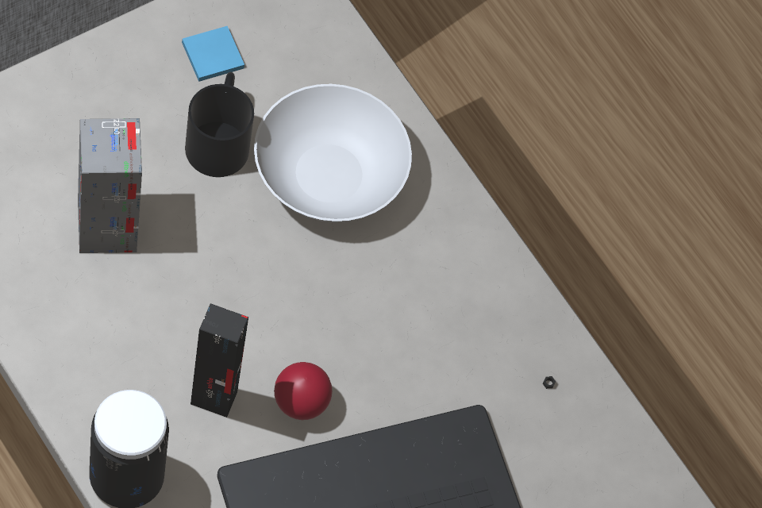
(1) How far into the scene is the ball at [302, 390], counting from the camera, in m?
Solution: 3.13 m
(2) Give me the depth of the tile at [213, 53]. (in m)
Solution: 3.39 m
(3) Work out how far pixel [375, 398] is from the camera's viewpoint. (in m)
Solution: 3.21 m
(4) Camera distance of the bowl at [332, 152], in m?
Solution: 3.35 m
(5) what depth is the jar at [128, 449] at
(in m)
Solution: 2.98 m
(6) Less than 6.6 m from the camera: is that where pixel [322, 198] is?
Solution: Yes
